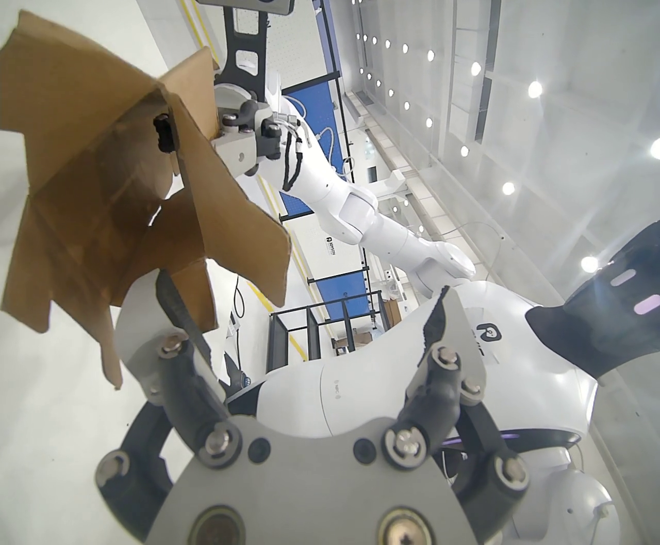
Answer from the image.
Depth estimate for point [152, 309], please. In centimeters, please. about 8.1 cm
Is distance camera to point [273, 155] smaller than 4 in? no
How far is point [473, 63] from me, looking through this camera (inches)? about 144.4 in
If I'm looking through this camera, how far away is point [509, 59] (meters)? about 3.095 m
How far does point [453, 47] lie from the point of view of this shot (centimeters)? about 386.6 cm
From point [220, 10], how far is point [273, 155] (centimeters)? about 310.2 cm
